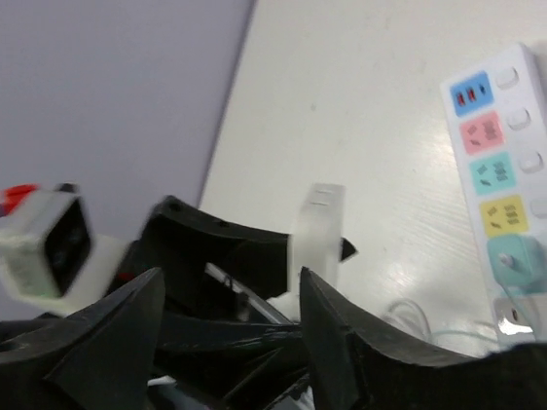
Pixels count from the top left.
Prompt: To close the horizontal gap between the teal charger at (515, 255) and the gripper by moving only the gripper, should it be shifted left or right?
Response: Right

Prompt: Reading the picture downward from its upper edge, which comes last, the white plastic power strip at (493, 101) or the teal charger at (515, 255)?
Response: The teal charger

